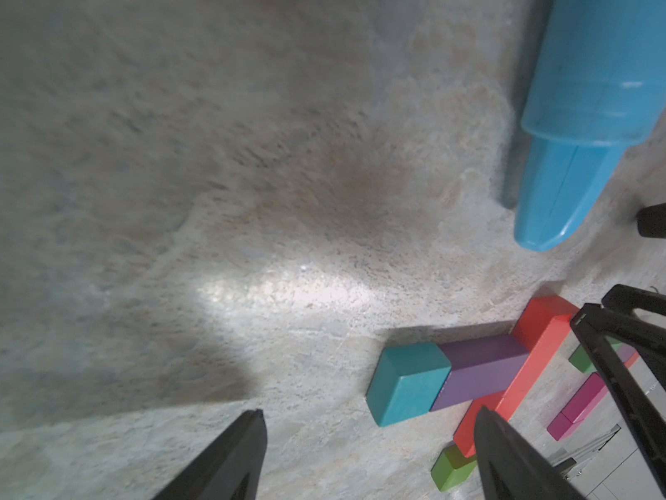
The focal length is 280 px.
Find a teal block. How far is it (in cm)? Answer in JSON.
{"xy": [411, 372], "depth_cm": 11.2}
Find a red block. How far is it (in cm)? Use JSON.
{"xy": [542, 328], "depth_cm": 14.9}
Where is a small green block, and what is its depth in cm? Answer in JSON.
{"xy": [453, 467], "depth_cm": 20.1}
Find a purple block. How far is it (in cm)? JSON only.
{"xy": [486, 360], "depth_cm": 13.6}
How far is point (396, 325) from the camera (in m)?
0.115
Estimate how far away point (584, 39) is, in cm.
6.4
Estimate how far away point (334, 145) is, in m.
0.070
